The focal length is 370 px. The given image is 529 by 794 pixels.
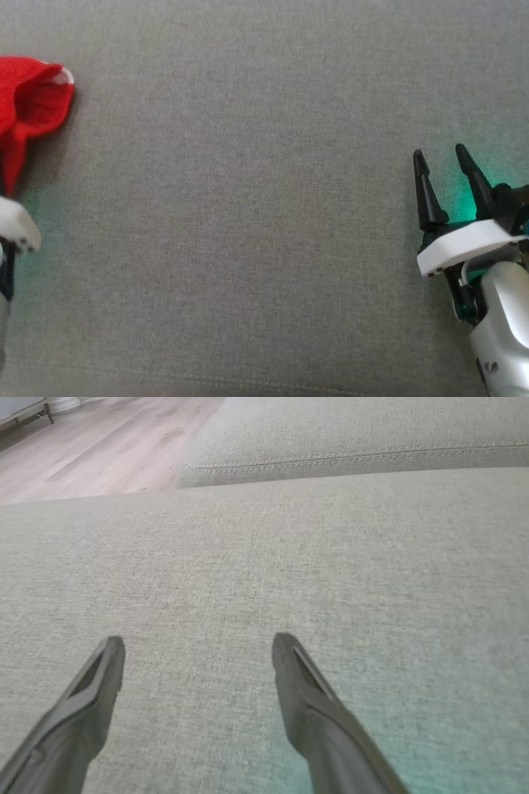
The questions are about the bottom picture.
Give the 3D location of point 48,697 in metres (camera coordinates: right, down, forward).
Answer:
(-0.079, 0.038, 0.122)

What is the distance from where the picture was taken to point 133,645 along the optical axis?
140 millimetres

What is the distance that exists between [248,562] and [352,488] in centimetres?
11.2

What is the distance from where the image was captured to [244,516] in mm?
227

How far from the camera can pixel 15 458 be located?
1912mm

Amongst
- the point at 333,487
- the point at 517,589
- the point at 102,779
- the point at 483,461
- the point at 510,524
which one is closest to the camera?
the point at 102,779

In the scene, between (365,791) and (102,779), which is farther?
(102,779)

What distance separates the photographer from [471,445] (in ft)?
1.339

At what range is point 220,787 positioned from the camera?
9.7 cm

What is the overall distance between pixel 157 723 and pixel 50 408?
10.958ft

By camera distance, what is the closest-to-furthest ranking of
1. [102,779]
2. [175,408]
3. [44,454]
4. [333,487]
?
1. [102,779]
2. [333,487]
3. [44,454]
4. [175,408]

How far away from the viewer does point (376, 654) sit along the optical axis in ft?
0.431

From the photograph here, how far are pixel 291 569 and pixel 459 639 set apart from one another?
71 mm

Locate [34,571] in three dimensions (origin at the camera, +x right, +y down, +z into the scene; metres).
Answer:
(-0.134, -0.015, 0.195)

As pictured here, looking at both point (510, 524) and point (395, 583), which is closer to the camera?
point (395, 583)

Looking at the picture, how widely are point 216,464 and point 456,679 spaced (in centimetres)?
39.6

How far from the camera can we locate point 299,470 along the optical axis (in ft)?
1.426

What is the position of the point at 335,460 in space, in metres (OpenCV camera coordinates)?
(0.074, -0.146, 0.428)

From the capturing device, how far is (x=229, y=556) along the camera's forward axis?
0.613 ft

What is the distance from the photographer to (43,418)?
2.723 meters

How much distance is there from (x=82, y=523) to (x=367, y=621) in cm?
21.1

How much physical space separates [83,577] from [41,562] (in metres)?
0.042

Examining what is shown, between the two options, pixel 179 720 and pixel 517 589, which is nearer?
pixel 179 720
